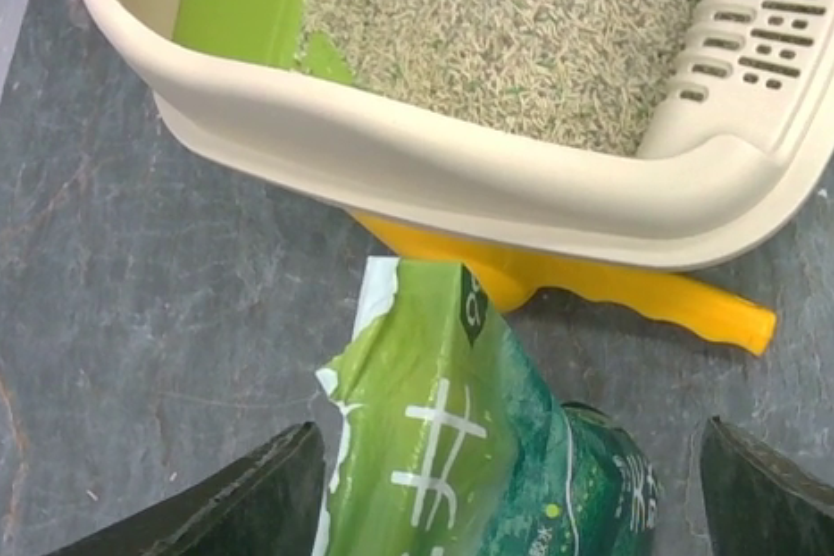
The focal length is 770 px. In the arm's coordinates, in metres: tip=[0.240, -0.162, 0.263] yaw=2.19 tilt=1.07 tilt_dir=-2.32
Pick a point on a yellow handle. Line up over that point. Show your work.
Yellow handle: at (668, 297)
Going straight down, the gripper lands at: (690, 454)
Error right in the picture ≈ -0.004 m
Error up in the picture ≈ 0.074 m
Picture right, in the arm's axes = (cos(yaw), sin(yaw)) = (cos(2.19), sin(2.19)) = (-0.580, 0.814)
Picture up, in the arm's axes = (-sin(yaw), cos(yaw)) = (-0.814, -0.580)
Move = error right × picture right + error up × picture up = -0.004 × (-0.580, 0.814) + 0.074 × (-0.814, -0.580) = (-0.058, -0.046) m
Target = tip + move = (0.240, -0.162) + (-0.058, -0.046) = (0.182, -0.208) m
Length of the move = √((-0.058)² + (-0.046)²) = 0.074 m
Lined up to begin with (within 0.02 m)? 0.074 ≥ 0.02, so no
